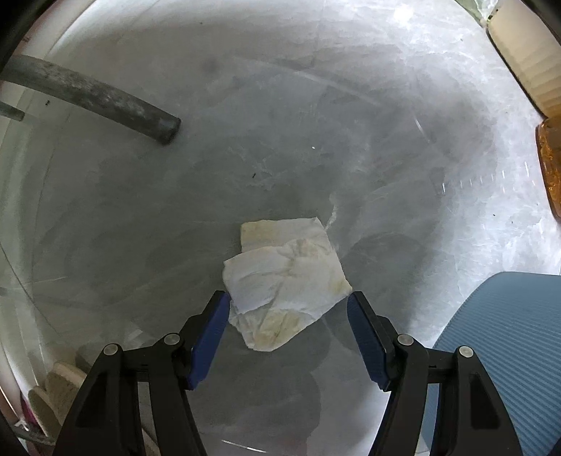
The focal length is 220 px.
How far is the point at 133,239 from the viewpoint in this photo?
126 millimetres

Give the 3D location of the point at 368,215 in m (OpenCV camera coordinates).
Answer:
(0.055, -0.008, 0.132)

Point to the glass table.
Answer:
(320, 101)

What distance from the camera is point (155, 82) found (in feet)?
0.429

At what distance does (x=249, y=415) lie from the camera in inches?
4.89

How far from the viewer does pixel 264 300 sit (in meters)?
0.108

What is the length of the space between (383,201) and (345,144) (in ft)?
0.146

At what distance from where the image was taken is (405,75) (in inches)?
5.59

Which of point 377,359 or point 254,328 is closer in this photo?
point 377,359

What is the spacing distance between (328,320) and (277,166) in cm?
9.9

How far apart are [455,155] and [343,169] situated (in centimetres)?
11.3

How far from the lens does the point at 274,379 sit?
0.411 feet

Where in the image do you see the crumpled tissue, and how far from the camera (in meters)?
(286, 281), 0.110 meters

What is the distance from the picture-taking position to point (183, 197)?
12.8cm

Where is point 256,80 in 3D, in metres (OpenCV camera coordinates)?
(-0.018, -0.105, 0.133)

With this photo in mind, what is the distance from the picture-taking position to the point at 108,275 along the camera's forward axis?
0.124 metres

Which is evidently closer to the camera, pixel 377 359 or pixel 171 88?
pixel 377 359

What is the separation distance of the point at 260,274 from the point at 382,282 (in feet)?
0.260
